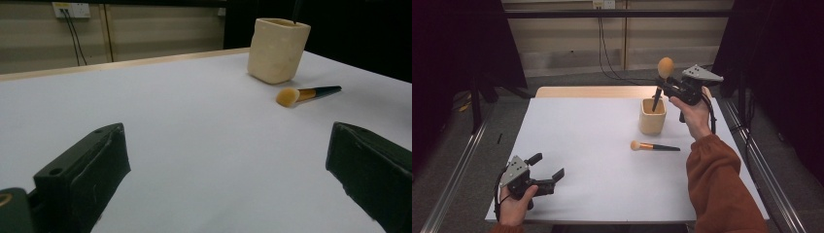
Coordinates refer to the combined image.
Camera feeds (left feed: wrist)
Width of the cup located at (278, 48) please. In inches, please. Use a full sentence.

Width-wise, the cup located at (278, 48) comes in at 3.9 inches.

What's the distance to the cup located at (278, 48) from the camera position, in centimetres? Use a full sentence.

The cup located at (278, 48) appears at a camera distance of 37.2 centimetres.

